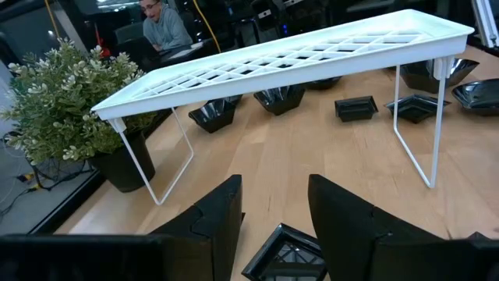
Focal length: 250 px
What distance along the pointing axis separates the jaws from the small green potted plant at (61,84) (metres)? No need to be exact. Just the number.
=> 0.20
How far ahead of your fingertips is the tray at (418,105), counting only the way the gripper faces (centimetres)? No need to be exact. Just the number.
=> 26
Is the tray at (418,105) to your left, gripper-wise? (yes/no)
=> no
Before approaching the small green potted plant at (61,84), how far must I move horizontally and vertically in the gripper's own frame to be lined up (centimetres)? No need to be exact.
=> left: 23, up: 2
